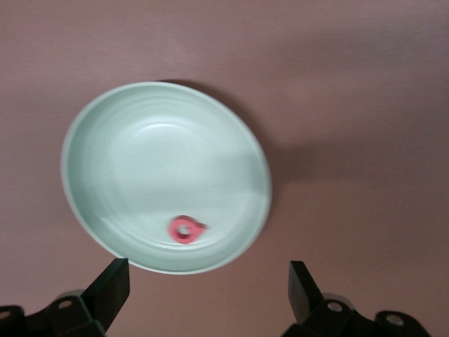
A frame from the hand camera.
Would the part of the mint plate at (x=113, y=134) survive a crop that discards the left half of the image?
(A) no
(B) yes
A
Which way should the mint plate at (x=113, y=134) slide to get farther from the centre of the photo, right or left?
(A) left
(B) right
A
